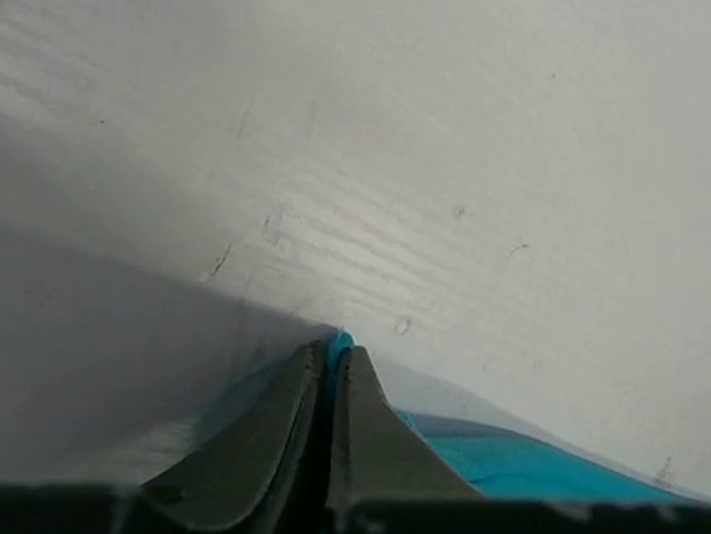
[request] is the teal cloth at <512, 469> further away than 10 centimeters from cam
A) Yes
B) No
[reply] A
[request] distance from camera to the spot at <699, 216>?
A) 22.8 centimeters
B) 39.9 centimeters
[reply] A
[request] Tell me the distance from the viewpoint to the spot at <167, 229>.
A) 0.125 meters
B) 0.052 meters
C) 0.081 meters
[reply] A
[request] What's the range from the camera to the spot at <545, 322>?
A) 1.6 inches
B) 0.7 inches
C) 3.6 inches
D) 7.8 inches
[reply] D
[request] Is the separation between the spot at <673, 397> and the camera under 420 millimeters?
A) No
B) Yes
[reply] B
